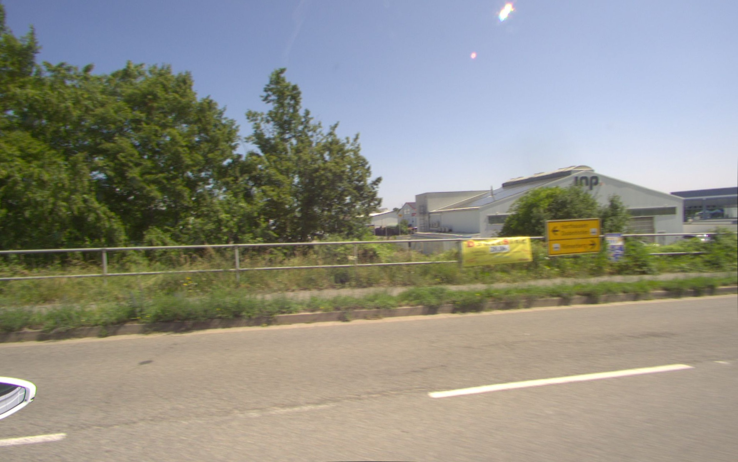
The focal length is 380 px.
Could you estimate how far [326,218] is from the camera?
12779 millimetres

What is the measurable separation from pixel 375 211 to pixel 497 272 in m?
4.47

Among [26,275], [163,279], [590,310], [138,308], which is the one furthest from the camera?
[26,275]

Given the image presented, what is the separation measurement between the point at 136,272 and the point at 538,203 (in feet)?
76.5

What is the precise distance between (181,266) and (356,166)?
20.1 ft

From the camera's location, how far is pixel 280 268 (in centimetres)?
969

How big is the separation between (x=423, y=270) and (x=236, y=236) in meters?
5.48

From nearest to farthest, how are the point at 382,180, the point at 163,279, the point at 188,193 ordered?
the point at 163,279, the point at 188,193, the point at 382,180

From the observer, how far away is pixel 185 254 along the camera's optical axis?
11.1 meters

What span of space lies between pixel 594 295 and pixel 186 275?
926 cm

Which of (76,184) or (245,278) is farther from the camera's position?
(76,184)

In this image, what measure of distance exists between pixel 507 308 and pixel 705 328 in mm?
2956

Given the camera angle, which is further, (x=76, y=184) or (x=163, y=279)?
(x=76, y=184)

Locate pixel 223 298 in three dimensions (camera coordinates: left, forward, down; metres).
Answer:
(2.53, 6.57, 1.00)

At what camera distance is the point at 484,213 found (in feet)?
152

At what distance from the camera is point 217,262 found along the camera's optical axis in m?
9.55

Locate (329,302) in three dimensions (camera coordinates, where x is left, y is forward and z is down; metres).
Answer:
(0.76, 7.24, 1.18)

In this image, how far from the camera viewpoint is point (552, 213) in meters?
24.1

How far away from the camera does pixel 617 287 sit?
325 inches

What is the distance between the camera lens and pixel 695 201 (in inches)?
3005

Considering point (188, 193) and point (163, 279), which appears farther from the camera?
point (188, 193)

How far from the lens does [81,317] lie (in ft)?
20.1

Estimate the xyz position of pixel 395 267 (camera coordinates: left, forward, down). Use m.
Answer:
(-0.72, 10.44, 0.78)
